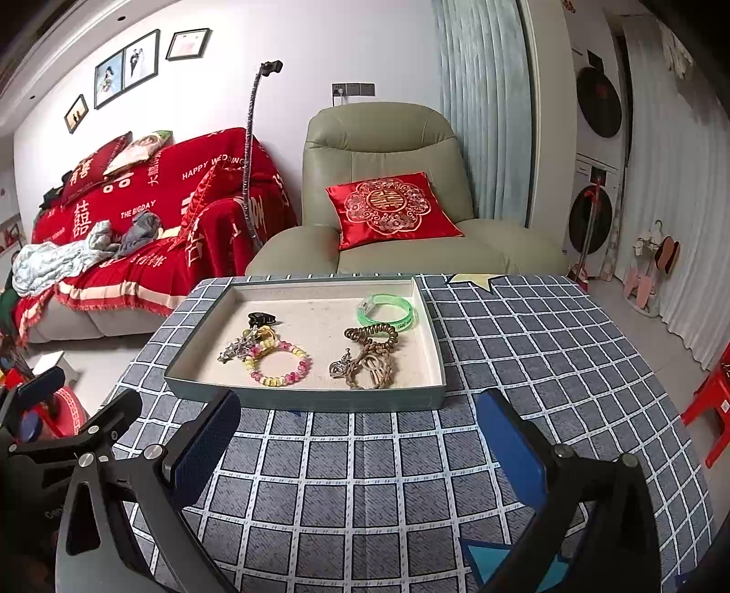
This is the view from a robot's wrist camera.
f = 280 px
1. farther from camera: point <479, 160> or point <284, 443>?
Point <479, 160> is farther.
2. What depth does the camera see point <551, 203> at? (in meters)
0.975 m from the camera.
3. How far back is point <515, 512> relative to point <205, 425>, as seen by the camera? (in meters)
By about 0.072 m.
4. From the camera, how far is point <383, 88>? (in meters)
I'd say 1.304 m.
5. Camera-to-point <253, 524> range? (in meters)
Approximately 0.158 m.
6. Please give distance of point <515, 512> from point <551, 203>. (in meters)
They're about 1.288 m apart.
